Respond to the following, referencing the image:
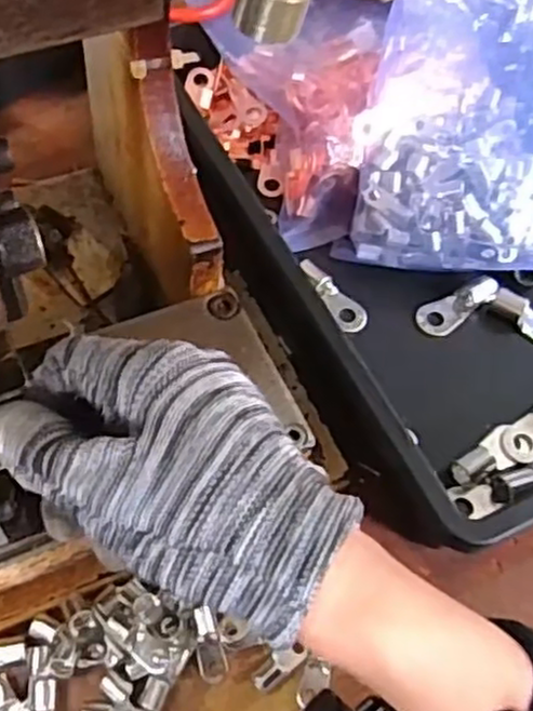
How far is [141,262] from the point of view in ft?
1.370

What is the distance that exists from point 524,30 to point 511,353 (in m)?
0.184

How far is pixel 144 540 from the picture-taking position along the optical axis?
210 mm

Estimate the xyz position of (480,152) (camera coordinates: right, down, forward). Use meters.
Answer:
(0.126, -0.121, 0.459)

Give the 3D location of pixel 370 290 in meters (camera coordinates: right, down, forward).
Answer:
(0.063, -0.041, 0.476)

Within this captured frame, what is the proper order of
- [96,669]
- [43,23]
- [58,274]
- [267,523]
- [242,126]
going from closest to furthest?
1. [43,23]
2. [267,523]
3. [96,669]
4. [58,274]
5. [242,126]

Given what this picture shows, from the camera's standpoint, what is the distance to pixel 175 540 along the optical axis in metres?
0.209

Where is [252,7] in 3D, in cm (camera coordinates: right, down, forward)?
(-0.5, -12.3, 26.3)

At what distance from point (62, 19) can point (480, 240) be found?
35.5 centimetres

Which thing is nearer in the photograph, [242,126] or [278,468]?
[278,468]

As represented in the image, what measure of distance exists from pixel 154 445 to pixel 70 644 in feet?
0.539

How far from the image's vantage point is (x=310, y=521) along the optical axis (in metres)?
0.215

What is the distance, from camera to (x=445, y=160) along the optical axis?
45.3 cm

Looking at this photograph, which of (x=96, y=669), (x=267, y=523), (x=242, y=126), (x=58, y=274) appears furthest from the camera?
(x=242, y=126)

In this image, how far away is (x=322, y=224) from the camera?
1.541ft

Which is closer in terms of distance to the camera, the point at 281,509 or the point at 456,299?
the point at 281,509

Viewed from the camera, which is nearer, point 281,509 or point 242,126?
point 281,509

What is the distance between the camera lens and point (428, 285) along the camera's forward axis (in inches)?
18.45

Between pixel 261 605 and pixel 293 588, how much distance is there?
1.1 cm

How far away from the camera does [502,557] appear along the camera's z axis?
1.280 ft

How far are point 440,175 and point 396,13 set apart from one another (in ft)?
0.307

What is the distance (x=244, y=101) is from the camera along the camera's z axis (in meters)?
0.504
